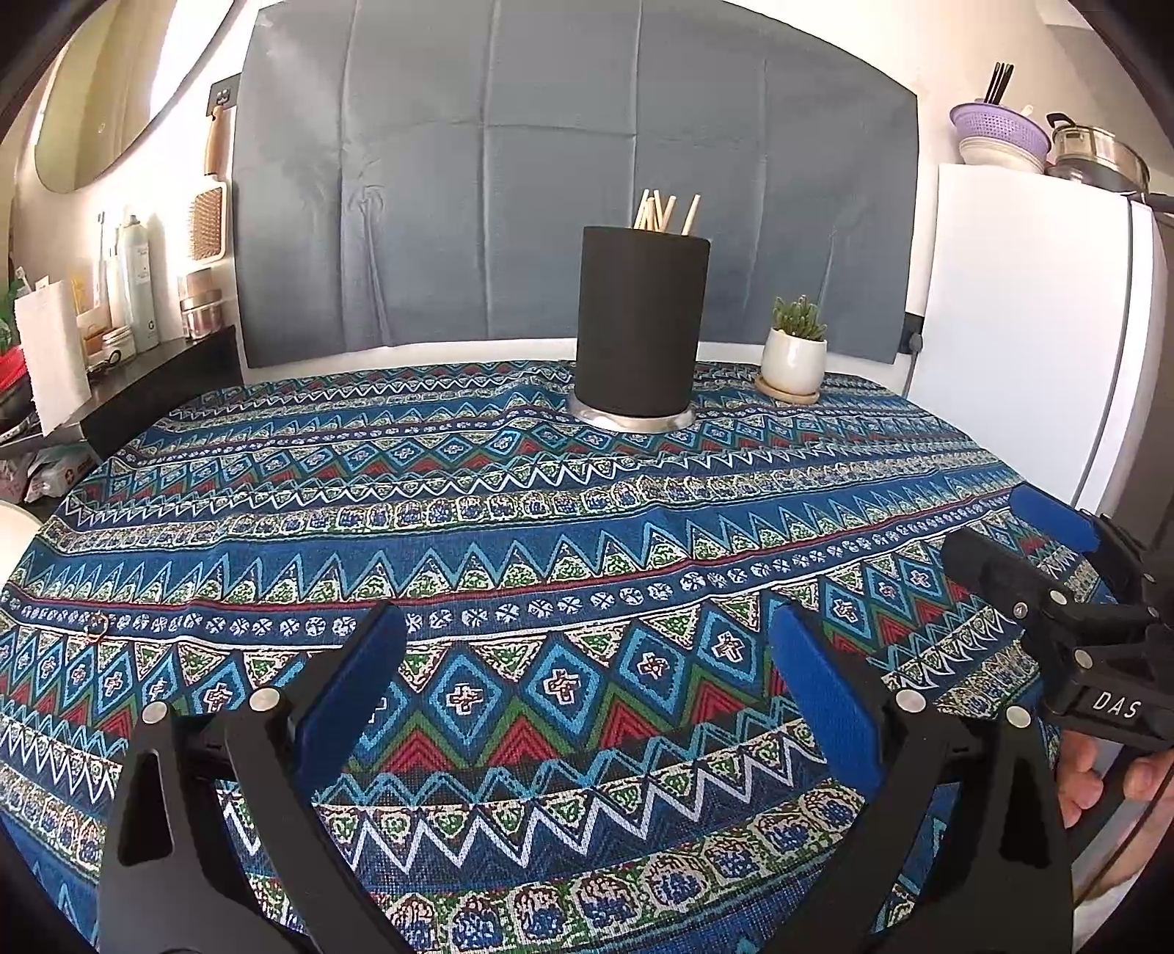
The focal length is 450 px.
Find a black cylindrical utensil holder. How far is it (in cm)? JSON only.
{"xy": [642, 282], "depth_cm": 31.7}
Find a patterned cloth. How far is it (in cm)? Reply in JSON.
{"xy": [588, 756], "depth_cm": 13.2}
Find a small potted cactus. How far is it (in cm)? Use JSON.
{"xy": [797, 349], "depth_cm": 45.5}
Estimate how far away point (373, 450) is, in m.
0.32
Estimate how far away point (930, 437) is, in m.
0.43
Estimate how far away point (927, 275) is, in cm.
67.0
